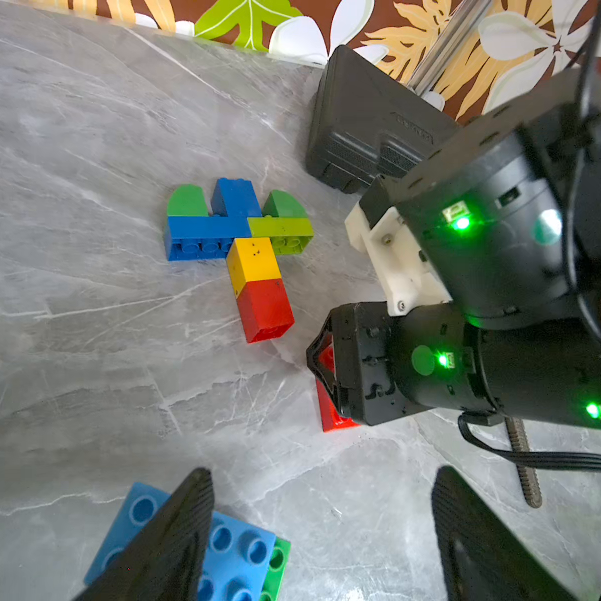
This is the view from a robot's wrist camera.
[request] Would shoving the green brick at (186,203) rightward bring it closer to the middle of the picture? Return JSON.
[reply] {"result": "yes"}
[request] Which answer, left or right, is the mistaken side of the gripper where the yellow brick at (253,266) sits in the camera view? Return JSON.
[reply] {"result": "right"}
